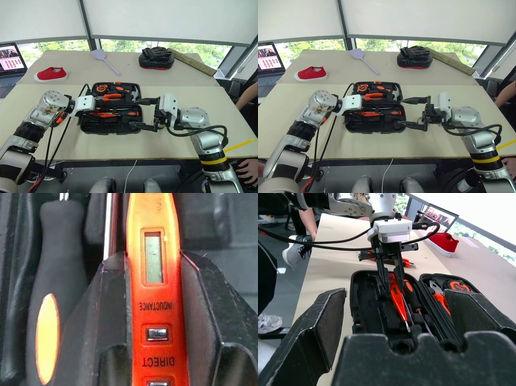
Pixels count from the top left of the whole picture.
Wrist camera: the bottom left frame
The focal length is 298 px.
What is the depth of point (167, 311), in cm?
8.7
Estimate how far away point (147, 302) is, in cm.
8.8
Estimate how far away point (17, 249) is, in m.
0.121
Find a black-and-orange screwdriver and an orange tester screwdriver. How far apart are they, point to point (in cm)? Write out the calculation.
Black-and-orange screwdriver: at (49, 313), depth ~ 11.2 cm
Orange tester screwdriver: at (149, 208), depth ~ 9.7 cm
Gap across the image ~ 5.3 cm
Depth gap = 11.2 - 9.7 = 1.5 cm
Straight-line distance = sqrt(gap across the image**2 + depth gap**2) = sqrt(5.3**2 + 1.5**2) = 5.5 cm
